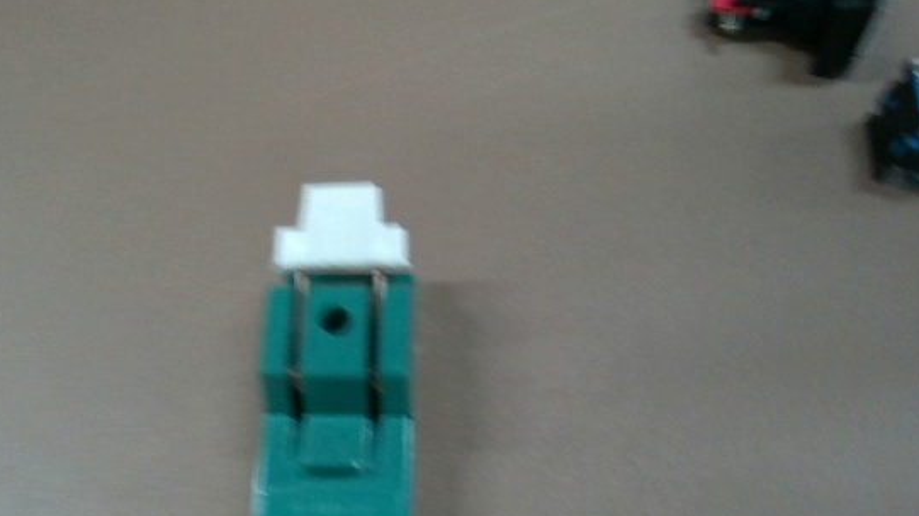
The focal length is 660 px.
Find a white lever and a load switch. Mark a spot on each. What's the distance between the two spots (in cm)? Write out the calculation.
White lever: pixel (340, 235), depth: about 19.2 cm
Load switch: pixel (337, 501), depth: about 17.9 cm
Gap in the image plane: about 7.5 cm
Depth gap = 19.2 - 17.9 = 1.3 cm
Straight-line distance = sqrt(gap in the image plane^2 + depth gap^2) = sqrt(7.5^2 + 1.3^2) = 7.6 cm
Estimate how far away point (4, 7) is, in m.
0.307
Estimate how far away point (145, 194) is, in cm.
26.2
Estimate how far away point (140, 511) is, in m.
0.211
